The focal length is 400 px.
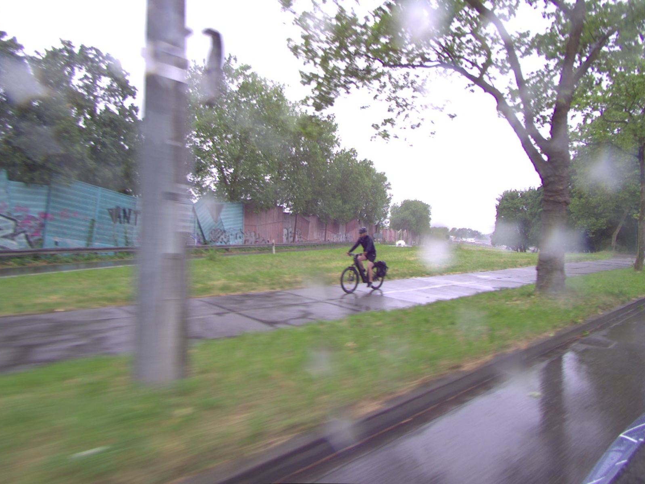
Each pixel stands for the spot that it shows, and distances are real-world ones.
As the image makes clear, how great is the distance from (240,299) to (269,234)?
1453 inches

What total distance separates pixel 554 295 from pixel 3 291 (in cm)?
1361

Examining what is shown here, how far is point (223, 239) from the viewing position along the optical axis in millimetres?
37738

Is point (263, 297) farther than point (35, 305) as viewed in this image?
Yes

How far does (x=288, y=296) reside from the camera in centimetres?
984

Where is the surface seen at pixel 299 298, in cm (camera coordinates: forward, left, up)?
(961, 57, -131)

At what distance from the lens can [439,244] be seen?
46.5 metres

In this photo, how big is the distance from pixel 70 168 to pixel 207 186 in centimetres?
1807

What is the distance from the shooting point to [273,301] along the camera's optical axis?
914 cm

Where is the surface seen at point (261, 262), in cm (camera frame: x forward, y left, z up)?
(2242, 347, -113)

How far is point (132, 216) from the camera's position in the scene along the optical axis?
2763 centimetres

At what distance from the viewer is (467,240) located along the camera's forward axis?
48.2m

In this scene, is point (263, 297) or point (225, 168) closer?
point (263, 297)

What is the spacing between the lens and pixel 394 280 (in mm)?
14241

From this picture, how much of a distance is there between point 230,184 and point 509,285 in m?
32.6

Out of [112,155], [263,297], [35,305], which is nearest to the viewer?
[35,305]

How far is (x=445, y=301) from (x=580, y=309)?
273 cm

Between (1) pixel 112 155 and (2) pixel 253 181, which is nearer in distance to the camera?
(1) pixel 112 155

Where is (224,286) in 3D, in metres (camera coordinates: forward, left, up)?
(10.92, 2.70, -1.17)

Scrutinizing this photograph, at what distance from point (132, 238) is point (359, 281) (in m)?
20.8

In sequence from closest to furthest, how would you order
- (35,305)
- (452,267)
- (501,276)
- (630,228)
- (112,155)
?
(35,305) → (501,276) → (452,267) → (112,155) → (630,228)

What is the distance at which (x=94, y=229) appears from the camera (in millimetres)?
24749

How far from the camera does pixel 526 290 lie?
1123 centimetres
